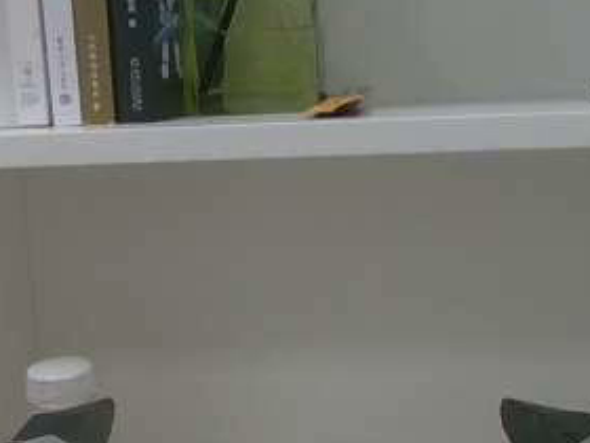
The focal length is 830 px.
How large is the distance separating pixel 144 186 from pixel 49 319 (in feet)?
0.474

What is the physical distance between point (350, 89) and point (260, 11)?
148 millimetres

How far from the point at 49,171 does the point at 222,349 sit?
0.207 m

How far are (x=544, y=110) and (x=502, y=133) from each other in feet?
0.122

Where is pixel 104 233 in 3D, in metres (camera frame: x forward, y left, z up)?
(0.689, 0.160, -0.009)

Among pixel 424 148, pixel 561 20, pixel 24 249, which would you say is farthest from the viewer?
pixel 24 249

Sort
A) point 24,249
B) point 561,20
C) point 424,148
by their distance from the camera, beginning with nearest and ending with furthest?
point 424,148 → point 561,20 → point 24,249

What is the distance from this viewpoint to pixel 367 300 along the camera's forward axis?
68.6 centimetres

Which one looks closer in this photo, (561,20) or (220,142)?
(220,142)

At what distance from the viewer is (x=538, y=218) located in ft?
2.182

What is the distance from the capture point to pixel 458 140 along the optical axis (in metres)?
0.422

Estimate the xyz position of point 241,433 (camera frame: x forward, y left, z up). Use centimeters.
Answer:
(71.3, 4.7, -18.2)

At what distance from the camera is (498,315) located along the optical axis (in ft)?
2.236

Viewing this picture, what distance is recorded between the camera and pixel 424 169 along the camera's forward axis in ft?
2.175

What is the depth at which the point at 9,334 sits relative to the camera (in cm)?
64.7

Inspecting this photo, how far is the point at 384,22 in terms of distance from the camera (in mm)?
647

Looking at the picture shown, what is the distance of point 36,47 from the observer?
479 millimetres

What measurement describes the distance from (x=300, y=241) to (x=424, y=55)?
0.177 metres

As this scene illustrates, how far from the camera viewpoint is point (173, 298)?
0.696 metres

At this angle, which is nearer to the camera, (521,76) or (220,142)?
(220,142)

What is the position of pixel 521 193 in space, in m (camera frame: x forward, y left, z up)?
(0.662, -0.179, 0.023)

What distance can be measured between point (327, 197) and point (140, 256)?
164 millimetres
